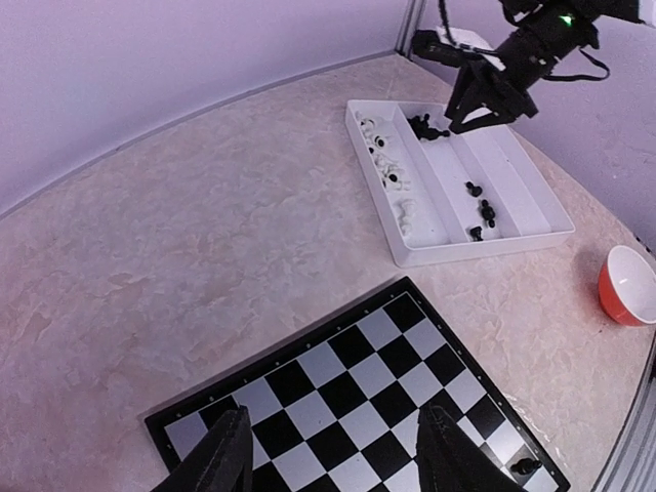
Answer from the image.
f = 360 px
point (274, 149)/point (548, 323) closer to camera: Point (548, 323)
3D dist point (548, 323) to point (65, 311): 537 mm
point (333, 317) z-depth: 341 mm
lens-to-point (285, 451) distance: 252 mm
